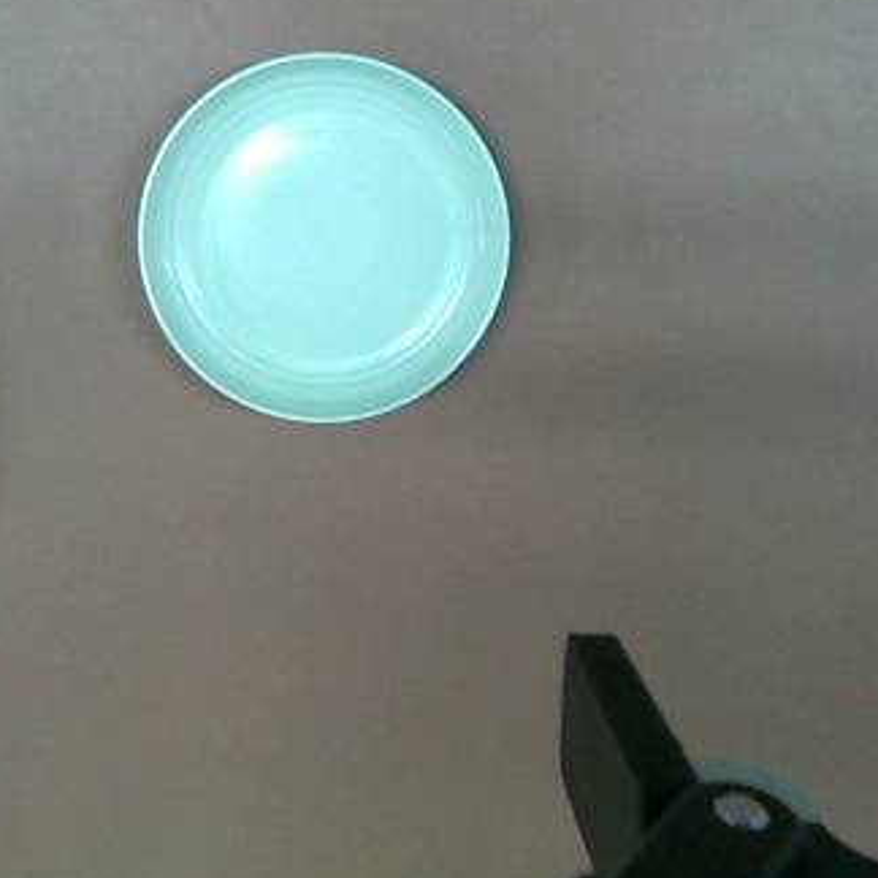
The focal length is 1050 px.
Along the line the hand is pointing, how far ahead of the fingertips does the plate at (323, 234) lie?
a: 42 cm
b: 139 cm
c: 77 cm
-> a: 42 cm
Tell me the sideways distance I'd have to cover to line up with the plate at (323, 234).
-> right: 1 cm
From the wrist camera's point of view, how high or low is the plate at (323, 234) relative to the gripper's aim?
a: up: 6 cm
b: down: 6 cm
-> a: up: 6 cm
